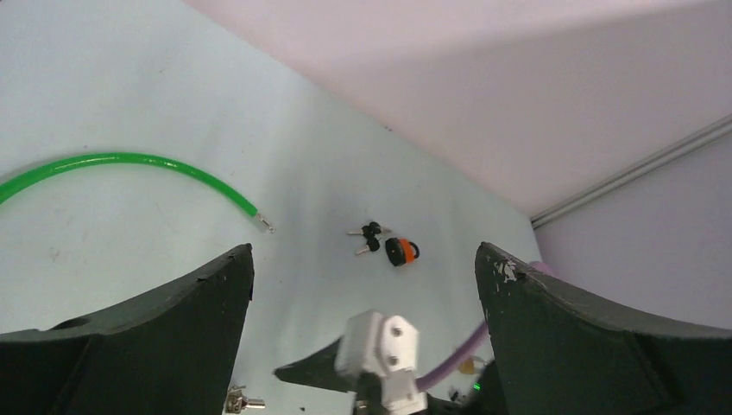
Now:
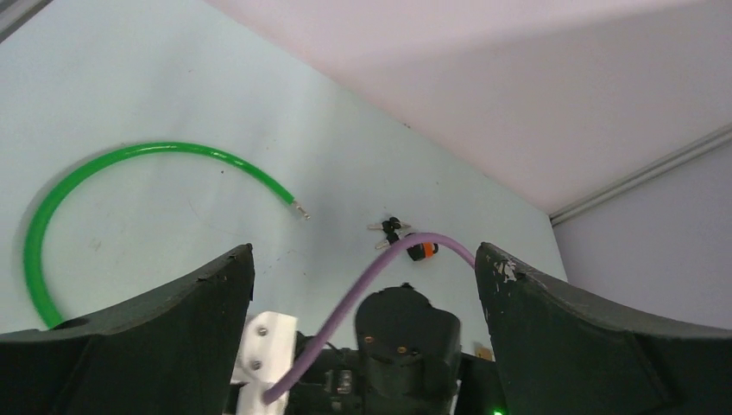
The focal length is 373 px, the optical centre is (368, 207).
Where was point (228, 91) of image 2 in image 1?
[202, 93]
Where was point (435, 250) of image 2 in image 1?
[416, 255]
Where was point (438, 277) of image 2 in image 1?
[420, 282]
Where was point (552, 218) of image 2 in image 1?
[534, 220]
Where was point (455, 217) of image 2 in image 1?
[437, 221]
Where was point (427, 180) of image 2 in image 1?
[409, 184]
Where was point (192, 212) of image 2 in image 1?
[162, 218]
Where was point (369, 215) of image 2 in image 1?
[348, 220]
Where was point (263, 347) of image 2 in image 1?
hidden
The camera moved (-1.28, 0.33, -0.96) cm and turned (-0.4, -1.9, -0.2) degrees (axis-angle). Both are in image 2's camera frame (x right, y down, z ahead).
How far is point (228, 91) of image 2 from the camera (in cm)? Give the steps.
In image 1: (202, 93)
Lens distortion: small
Without the rotation = (202, 93) rotated by (0.4, 1.9, 0.2) degrees = (217, 91)
Disparity in x = 217 - 228 = -11 px
Pixels from centre = 217 - 368 = -151 px
Depth = (focal length * move right - pixels from centre * move ahead) / disparity = (373 * (-1.28) - (-151) * (-0.96)) / (-11) = (-477.44 - 144.96) / (-11) = -622.4 / (-11) = 56.6 cm
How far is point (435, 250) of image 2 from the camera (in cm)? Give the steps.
In image 1: (416, 255)
Lens distortion: small
Without the rotation = (416, 255) rotated by (0.4, 1.9, 0.2) degrees = (428, 253)
Disparity in x = 428 - 435 = -7 px, too small to triangulate
Depth ≈ 65.5 cm
